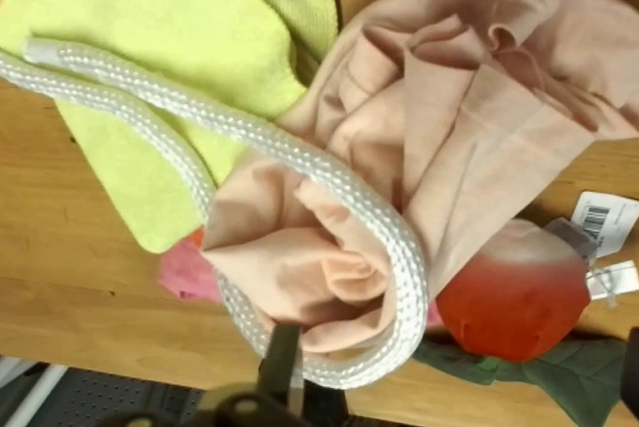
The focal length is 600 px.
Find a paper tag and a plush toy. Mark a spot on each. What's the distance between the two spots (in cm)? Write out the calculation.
Paper tag: at (608, 220), depth ≈ 33.5 cm
Plush toy: at (517, 292), depth ≈ 30.9 cm
Difference across the image ≈ 7.0 cm
Depth difference = 33.5 − 30.9 = 2.6 cm
Distance = √(difference across the image² + depth difference²) = √(7.0² + 2.6²) = 7.5 cm
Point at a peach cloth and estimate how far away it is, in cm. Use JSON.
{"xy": [456, 128], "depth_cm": 23.6}
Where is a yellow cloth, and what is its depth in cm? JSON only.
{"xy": [169, 29], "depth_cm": 28.1}
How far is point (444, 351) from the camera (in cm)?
42.1
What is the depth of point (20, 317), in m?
0.60
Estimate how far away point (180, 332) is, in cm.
54.9
